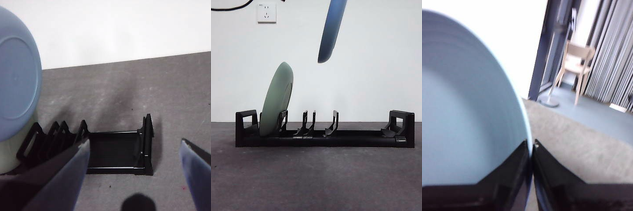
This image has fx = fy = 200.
Input: Which way should you move, and how far in each direction, so you point directly at the green plate seen at (0, 153)?
Options: 10.9 inches left / 6.7 inches up | 10.9 inches right / 6.7 inches up | 10.9 inches left / 6.7 inches down | 10.9 inches right / 6.7 inches down
Output: 10.9 inches left / 6.7 inches down
Input: Along the approach vector, what's the offset from the TCP to the blue plate seen at (13, 79)?
Options: 7.2 inches | 4.3 inches
Output: 7.2 inches
Input: How much more must the gripper move forward for its fingers to be level with the green plate seen at (0, 153)?
Options: 9.0 inches | 17.5 inches
Output: 9.0 inches
